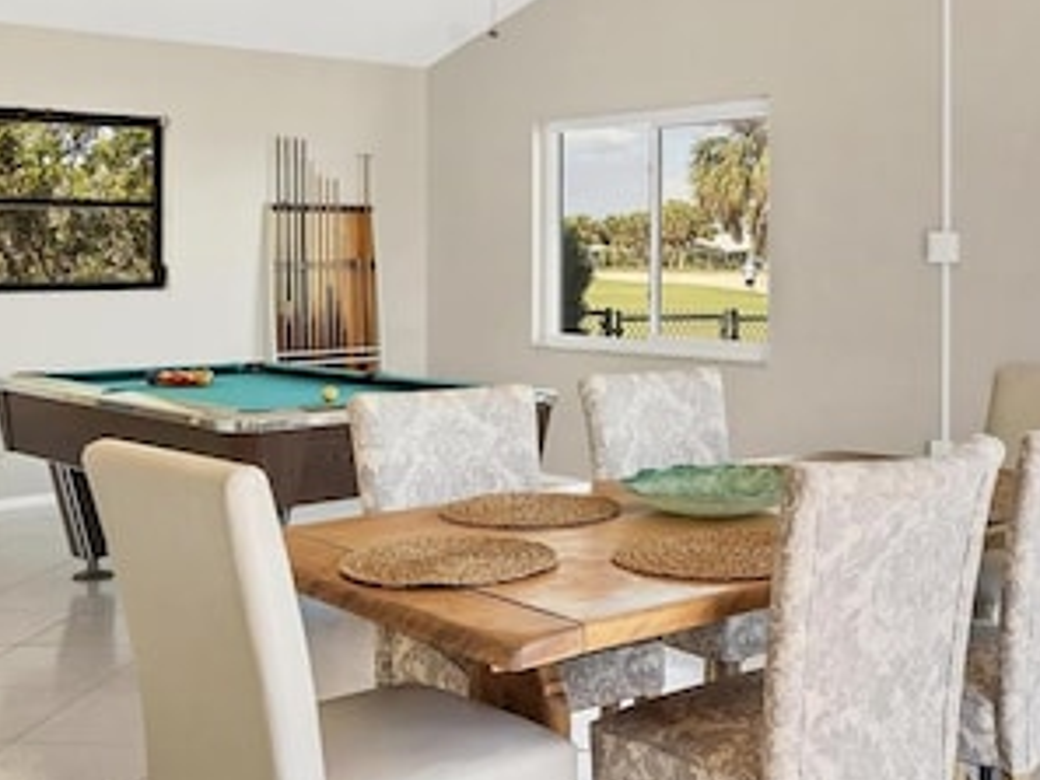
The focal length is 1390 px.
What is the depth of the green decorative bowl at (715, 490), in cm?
304.5
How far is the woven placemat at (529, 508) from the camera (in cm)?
299.4
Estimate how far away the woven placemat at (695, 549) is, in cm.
260.9
